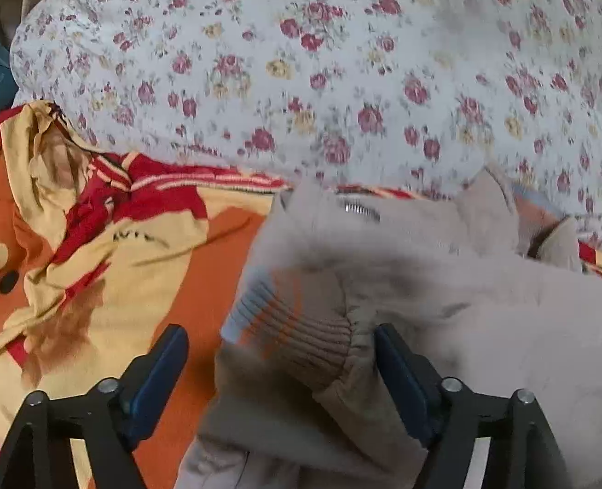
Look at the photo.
Q1. what's the gap in depth from the ribbed cuff near (294, 332) to the floral quilt near (340, 65)
Measure in cm.
A1. 12.9 centimeters

Q2. Give the depth of the surface at (259, 371) relative to the camera. Measure in cm.
A2. 11.9 centimeters

Q3. Estimate the camera's range to the surface at (320, 175). Measure in cm.
A3. 29.0 centimeters

Q4. So how far away from us is the surface at (496, 136) in this picture, in cm?
A4. 23.6 centimeters

Q5. Distance of the surface at (119, 114) from the lens, in cm?
A5. 28.9 centimeters

Q6. Estimate the distance that separates the ribbed cuff near (294, 332) and the floral quilt near (340, 65). Measure in cm.
A6. 25.8 centimeters

